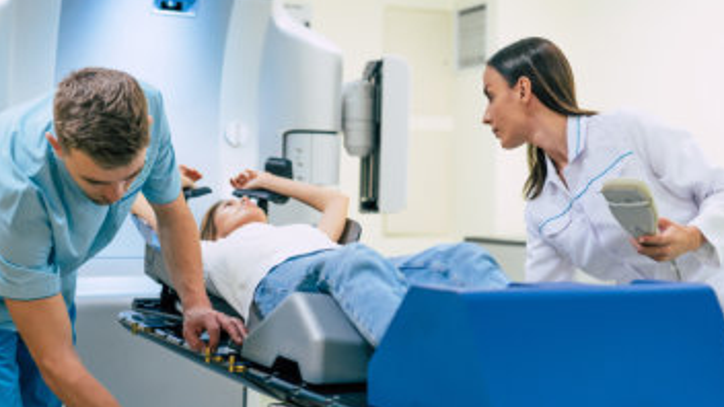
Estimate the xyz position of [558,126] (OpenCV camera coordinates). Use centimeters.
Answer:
(32, -12, 164)

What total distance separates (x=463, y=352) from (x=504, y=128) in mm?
789

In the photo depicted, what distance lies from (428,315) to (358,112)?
1684 mm

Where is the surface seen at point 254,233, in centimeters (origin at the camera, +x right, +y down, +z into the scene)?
(-20, 6, 193)

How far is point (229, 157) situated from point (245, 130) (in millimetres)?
78

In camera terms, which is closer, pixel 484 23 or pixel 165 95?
pixel 165 95

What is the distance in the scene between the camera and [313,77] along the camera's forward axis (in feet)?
8.42

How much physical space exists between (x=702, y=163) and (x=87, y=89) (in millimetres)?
889

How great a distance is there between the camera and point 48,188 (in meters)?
1.49

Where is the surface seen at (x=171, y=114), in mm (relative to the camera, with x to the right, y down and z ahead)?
(-454, -214, 2438)

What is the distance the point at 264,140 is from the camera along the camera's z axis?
253cm

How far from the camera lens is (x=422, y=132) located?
5.38 m

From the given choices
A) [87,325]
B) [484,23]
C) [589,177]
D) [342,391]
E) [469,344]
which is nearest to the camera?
[469,344]

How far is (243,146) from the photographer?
250 cm

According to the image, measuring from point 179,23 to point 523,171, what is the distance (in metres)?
2.91

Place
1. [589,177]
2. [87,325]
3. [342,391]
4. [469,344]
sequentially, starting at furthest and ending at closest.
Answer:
[87,325] → [589,177] → [342,391] → [469,344]

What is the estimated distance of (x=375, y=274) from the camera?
1.40 meters

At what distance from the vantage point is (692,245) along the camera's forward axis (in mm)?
1428

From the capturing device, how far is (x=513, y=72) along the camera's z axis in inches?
64.2

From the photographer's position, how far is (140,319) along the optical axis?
1.79 m

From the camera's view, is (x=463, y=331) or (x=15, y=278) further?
(x=15, y=278)

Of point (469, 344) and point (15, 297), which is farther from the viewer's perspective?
point (15, 297)

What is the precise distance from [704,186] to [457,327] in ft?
2.38
